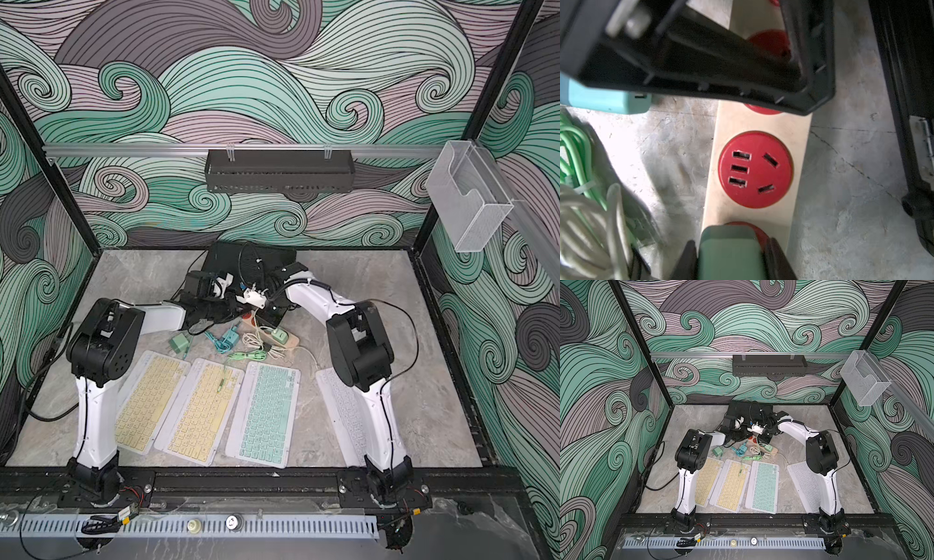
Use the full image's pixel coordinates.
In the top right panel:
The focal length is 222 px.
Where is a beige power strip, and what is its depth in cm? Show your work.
Position in the image: (727, 124)
Endpoints: (710, 166), (799, 182)
Size in the image = sqrt((799 - 710)^2 + (182 - 166)^2) = 90 px
Physical size: about 4.5 cm
Depth = focal length * physical size / size in the image = 222 * 4.5 / 90 = 11.1 cm
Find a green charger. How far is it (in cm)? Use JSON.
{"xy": [731, 276], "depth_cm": 7.7}
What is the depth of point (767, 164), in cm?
10.7
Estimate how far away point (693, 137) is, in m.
0.14
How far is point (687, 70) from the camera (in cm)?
5.8
